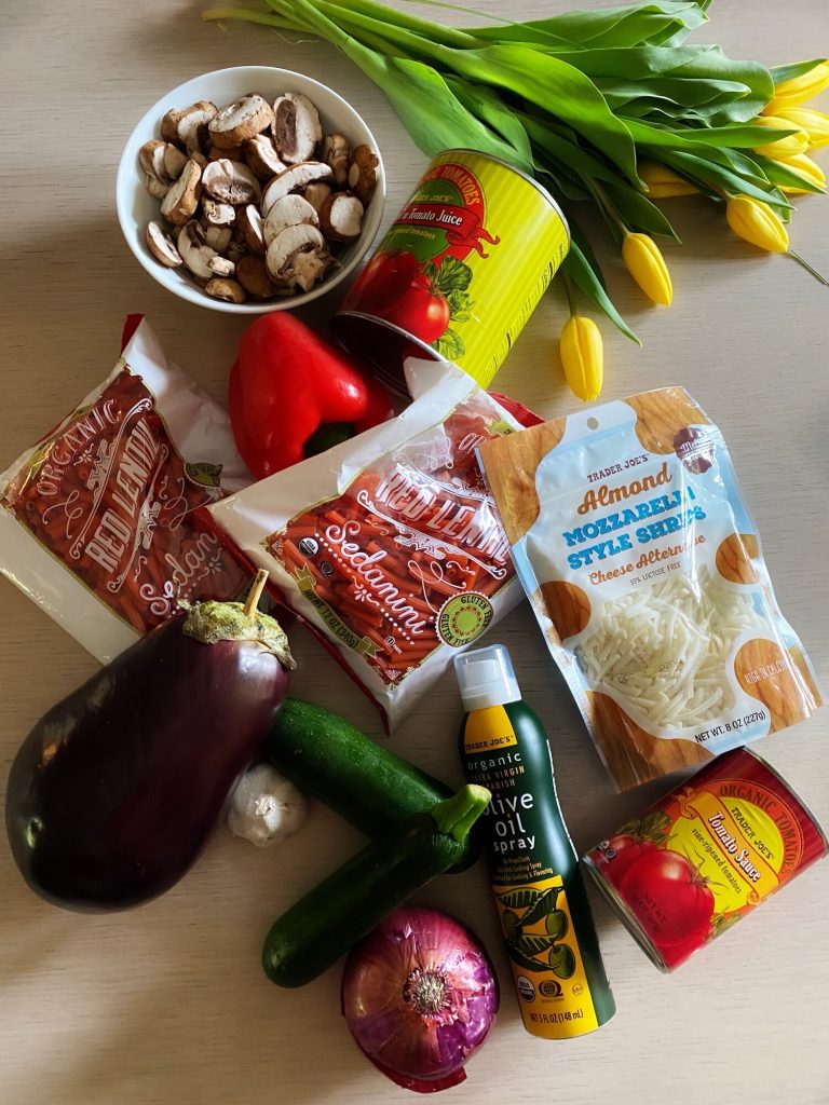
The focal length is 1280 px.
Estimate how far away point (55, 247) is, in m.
0.755
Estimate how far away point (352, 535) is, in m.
0.683
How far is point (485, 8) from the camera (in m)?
0.772
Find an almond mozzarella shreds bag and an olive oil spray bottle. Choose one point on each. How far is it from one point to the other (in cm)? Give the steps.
Almond mozzarella shreds bag: pixel (649, 584), depth ≈ 70.3 cm
Olive oil spray bottle: pixel (531, 857), depth ≈ 68.2 cm
Offset across the image ≈ 15.9 cm
Depth offset = 70.3 - 68.2 = 2.1 cm
Straight-line distance = √(offset across the image² + depth offset²) = √(15.9² + 2.1²) = 16.0 cm
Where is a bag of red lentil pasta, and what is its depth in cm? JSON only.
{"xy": [389, 540], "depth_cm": 68.6}
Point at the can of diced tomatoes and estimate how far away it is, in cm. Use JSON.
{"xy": [456, 269], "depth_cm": 67.2}
